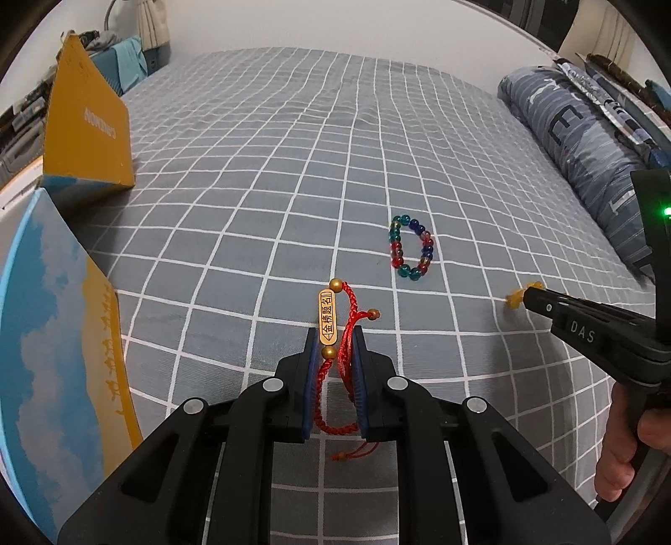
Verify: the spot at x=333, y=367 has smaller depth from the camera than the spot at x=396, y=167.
Yep.
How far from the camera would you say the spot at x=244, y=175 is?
27.3 centimetres.
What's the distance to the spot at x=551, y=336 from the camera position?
18.7 centimetres.
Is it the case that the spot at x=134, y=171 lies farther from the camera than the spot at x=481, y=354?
Yep.
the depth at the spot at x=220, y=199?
24.2 centimetres.
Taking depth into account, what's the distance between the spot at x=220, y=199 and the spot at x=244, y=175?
5.1 centimetres.
